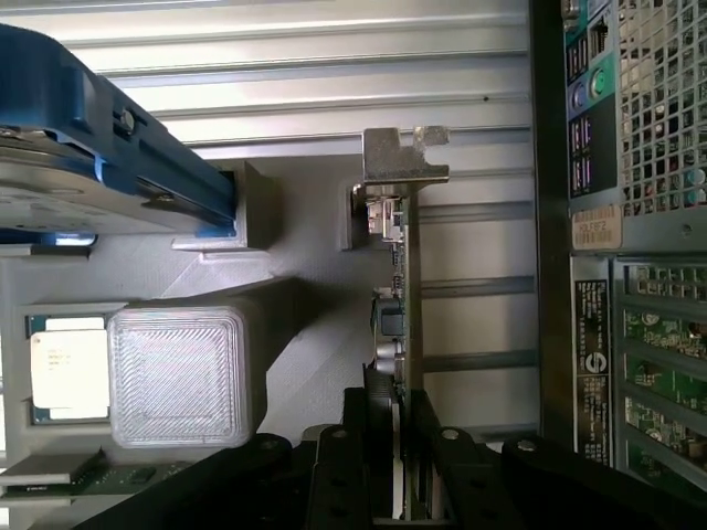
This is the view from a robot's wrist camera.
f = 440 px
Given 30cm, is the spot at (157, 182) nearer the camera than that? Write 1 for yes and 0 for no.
1
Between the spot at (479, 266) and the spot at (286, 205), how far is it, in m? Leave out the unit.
0.107
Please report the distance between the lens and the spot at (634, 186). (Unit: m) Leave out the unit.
0.164
